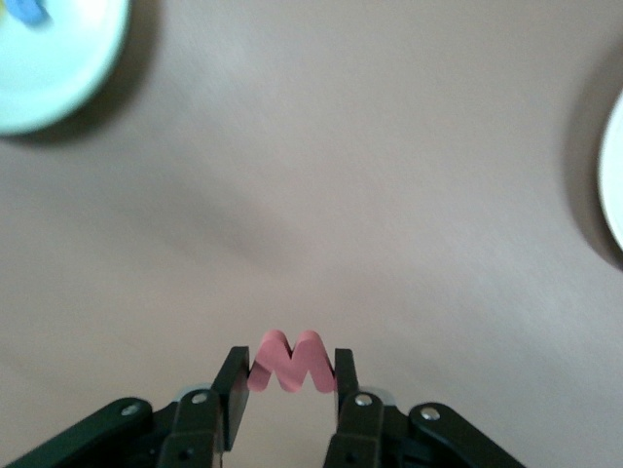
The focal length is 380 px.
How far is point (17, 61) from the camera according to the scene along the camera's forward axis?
271 mm

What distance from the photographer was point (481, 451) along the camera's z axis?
93 millimetres

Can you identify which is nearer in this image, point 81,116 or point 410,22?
point 410,22

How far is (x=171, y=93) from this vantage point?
0.273 metres

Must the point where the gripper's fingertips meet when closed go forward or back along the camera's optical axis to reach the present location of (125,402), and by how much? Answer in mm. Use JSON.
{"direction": "back", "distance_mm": 54}

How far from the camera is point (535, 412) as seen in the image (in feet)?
0.953

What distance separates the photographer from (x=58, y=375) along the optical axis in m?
0.313

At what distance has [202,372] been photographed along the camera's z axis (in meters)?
0.304

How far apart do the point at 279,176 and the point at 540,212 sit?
19.0cm

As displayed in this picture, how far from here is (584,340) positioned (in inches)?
11.02

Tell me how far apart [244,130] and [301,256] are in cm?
10.2

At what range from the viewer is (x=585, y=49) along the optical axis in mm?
252

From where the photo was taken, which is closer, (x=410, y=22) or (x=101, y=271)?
(x=410, y=22)

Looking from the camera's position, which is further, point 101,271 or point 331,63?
point 101,271

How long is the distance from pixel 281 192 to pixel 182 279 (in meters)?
0.104

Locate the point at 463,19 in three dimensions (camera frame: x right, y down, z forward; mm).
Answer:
(101, -149, 254)

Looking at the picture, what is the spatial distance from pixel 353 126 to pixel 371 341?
162 millimetres

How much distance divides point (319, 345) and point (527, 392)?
0.733 ft

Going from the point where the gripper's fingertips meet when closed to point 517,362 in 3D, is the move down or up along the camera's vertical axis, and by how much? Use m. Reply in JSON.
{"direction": "down", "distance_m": 0.032}

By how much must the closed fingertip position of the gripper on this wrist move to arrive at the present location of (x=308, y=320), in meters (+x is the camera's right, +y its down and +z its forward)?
(0.005, 0.001, 0.127)

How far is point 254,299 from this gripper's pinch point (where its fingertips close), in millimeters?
134

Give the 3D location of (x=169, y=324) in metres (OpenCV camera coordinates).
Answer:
(-0.115, 0.069, 0.300)

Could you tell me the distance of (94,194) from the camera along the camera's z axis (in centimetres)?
28.8

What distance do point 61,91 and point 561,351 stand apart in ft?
1.347

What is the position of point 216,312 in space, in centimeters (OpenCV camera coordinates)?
(-7.7, 5.8, 29.6)
